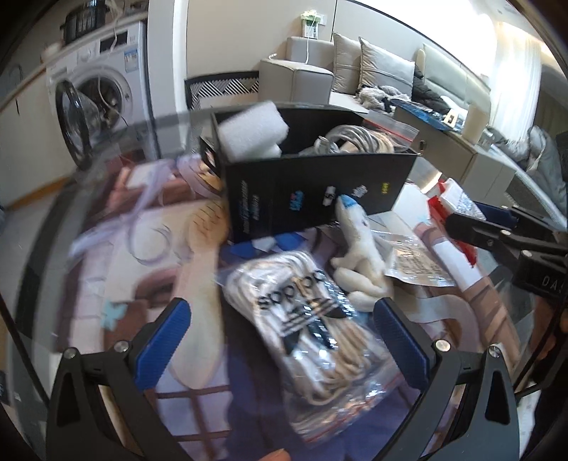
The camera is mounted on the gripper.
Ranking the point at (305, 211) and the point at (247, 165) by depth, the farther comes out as the point at (305, 211).
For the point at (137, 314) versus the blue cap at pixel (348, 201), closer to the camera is the point at (137, 314).
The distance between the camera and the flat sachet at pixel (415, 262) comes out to 15.0 centimetres.
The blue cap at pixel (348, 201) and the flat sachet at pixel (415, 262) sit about 7.5 centimetres from each other.
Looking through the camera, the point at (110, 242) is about 16.2 centimetres away.
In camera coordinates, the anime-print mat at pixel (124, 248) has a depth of 16.0 centimetres.
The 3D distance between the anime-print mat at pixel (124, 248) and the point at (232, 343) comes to 13.1 centimetres.
